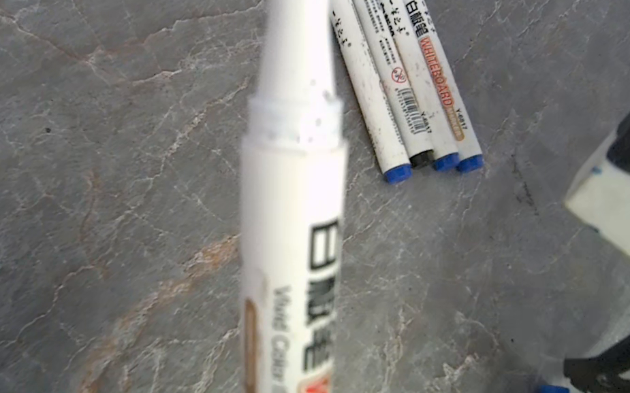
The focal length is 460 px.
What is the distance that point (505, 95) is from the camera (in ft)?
0.958

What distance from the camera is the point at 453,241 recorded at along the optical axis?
24.8cm

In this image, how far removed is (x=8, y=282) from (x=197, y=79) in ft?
0.385

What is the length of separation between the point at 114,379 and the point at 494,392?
177mm

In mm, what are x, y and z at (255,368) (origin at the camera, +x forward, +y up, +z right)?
(61, -22, -8)

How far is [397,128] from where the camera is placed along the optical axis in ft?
0.811

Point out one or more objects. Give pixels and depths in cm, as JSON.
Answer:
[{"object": "uncapped white pen", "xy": [289, 232], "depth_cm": 5.6}]

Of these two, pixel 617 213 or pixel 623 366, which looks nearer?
pixel 617 213

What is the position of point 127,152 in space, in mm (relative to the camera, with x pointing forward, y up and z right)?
(198, 18, -84)

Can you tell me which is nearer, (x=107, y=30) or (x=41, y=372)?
(x=41, y=372)

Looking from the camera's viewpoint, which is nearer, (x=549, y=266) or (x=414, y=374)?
(x=414, y=374)

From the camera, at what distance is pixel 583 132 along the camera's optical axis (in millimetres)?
307

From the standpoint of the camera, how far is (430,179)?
25.4cm

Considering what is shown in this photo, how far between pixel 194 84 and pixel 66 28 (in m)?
0.062

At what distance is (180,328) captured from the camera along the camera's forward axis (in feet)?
0.610

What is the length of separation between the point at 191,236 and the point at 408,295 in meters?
0.108

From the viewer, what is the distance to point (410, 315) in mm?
226

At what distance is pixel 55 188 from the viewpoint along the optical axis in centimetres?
18.3
